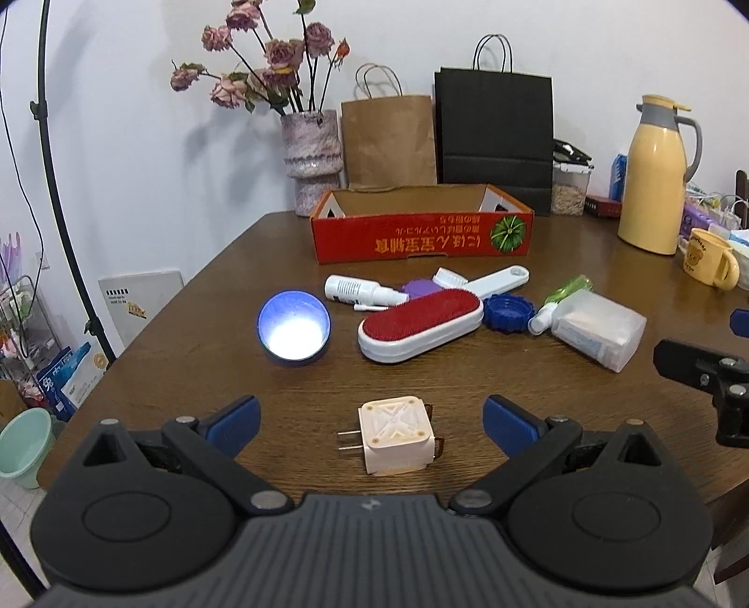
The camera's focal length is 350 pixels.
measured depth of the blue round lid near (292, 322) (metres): 0.30
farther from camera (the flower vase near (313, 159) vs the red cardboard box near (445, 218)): flower vase
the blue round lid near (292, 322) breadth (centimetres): 6
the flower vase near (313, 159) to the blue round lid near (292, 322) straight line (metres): 0.50
